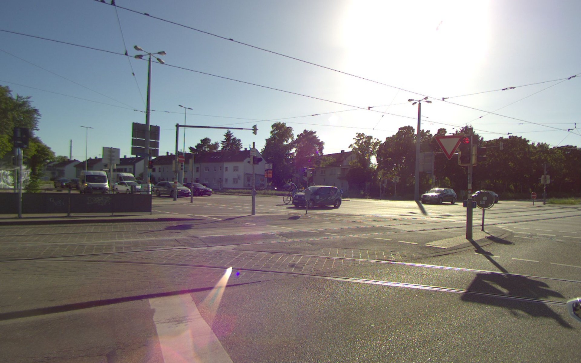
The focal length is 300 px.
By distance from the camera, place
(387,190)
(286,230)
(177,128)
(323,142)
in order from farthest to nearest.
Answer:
1. (323,142)
2. (387,190)
3. (177,128)
4. (286,230)

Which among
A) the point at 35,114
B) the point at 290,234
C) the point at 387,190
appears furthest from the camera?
the point at 387,190

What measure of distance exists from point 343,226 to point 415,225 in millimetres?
3043

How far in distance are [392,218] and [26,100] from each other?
162ft

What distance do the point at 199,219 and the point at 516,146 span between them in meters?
70.8

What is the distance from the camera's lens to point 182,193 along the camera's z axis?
29.2m

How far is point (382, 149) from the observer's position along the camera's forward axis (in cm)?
6329

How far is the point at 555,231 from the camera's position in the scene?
10.9m

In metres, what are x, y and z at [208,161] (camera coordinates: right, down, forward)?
(-21.33, -5.44, 75.48)

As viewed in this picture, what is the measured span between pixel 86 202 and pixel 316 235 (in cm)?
913

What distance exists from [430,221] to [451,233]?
3.86 metres

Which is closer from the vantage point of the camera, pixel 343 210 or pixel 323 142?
pixel 343 210

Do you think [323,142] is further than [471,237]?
Yes

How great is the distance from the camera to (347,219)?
1353 cm

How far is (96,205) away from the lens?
461 inches

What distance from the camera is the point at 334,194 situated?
68.7ft

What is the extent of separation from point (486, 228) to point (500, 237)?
2012mm

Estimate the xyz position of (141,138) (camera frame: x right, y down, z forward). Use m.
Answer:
(-13.25, -3.80, 26.16)

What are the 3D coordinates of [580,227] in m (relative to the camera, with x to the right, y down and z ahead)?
(12.02, 1.78, 12.45)

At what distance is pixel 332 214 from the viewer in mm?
15196

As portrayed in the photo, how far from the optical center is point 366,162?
63.5 meters

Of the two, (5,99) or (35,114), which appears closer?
(5,99)

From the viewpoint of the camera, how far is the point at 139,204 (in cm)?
1253
